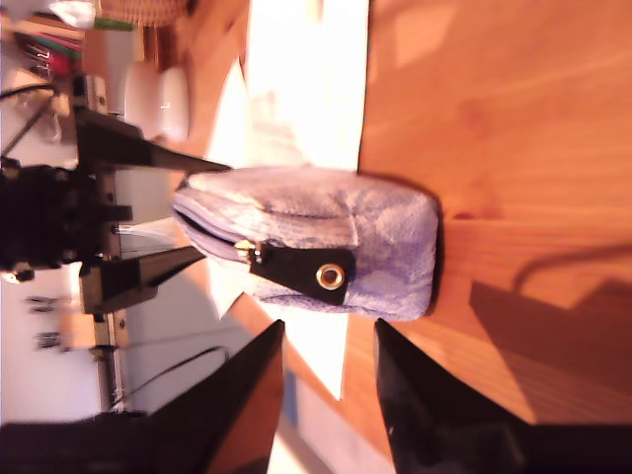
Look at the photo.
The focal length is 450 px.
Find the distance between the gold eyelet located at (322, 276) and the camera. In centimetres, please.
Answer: 16.2 cm
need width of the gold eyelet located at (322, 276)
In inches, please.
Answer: 0.4 in
